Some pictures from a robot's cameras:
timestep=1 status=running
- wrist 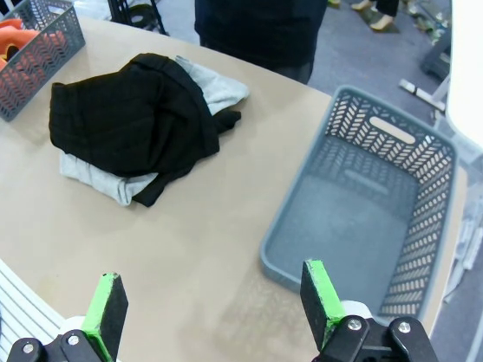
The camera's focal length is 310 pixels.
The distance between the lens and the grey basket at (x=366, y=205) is 50.5 cm.
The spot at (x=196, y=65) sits 55.6 cm from the camera.
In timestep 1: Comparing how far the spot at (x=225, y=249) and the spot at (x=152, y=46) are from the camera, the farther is the spot at (x=152, y=46).
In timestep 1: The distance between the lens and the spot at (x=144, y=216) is 49.1 cm.
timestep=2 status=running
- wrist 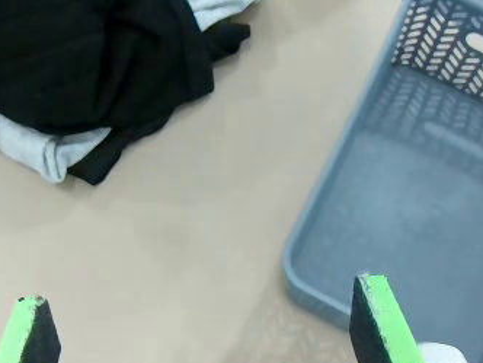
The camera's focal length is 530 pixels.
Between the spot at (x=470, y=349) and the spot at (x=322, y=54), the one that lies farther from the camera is the spot at (x=322, y=54).
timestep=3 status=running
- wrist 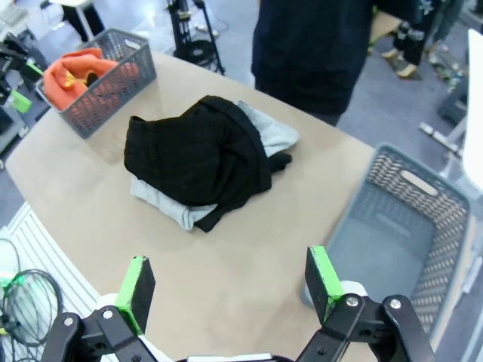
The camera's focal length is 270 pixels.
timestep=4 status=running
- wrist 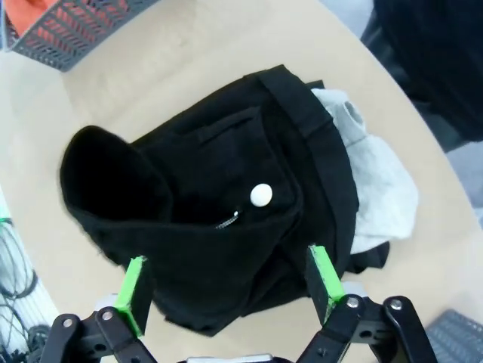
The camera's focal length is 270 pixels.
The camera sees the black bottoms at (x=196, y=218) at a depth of 22.6 cm.
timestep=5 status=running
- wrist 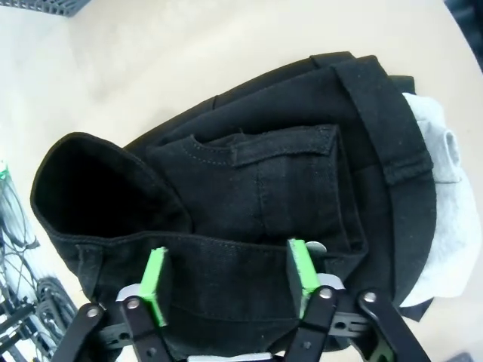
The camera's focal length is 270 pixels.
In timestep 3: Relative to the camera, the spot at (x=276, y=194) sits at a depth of 54.2 cm.
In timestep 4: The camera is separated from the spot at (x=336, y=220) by 21.8 cm.
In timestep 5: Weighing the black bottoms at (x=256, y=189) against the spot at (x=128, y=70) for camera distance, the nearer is the black bottoms at (x=256, y=189).
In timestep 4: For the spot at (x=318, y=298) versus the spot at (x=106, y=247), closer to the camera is the spot at (x=318, y=298).
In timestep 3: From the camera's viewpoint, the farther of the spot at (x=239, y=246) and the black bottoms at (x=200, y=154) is the spot at (x=239, y=246).
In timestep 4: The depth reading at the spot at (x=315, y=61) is 30.8 cm.
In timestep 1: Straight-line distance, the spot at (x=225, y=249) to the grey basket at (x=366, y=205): 24.7 cm.
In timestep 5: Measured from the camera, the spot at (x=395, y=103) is 13.1 cm away.
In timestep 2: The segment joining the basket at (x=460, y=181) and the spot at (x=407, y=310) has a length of 14.2 cm.
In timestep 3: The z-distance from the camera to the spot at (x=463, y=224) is 37.5 cm.
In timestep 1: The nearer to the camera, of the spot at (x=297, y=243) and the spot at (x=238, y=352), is the spot at (x=238, y=352).
